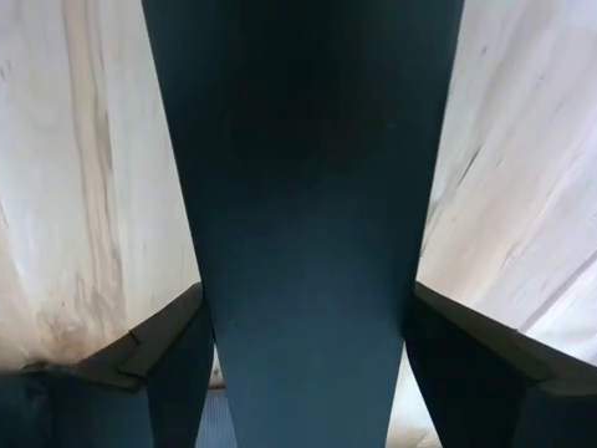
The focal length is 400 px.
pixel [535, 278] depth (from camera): 17 cm.
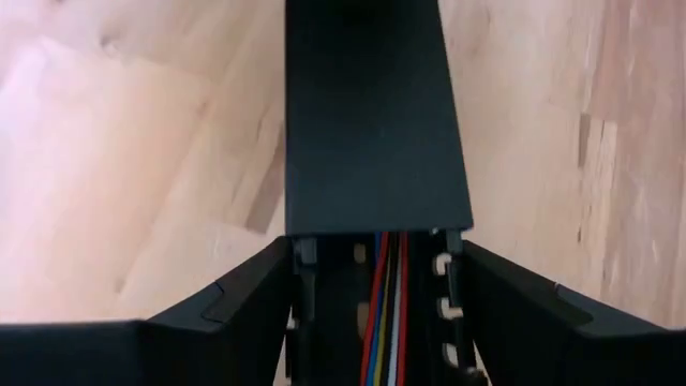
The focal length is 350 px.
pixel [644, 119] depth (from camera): 16 cm.
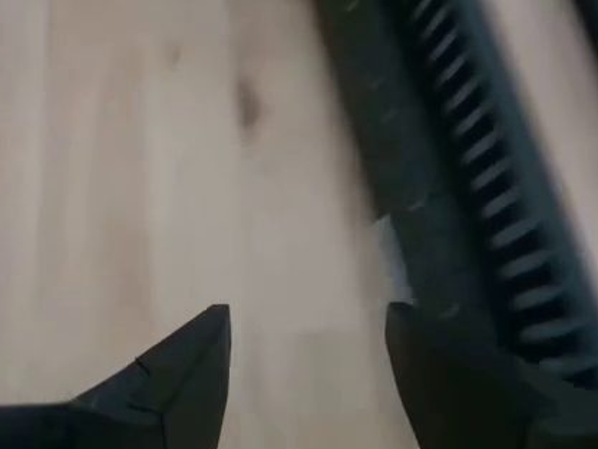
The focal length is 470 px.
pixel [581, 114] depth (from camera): 28 cm.
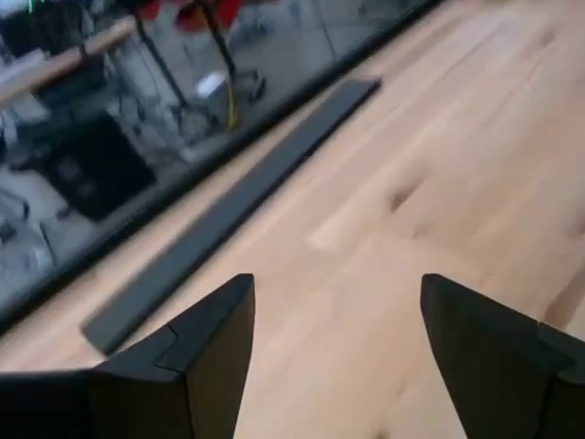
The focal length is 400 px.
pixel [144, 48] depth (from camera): 239 cm.
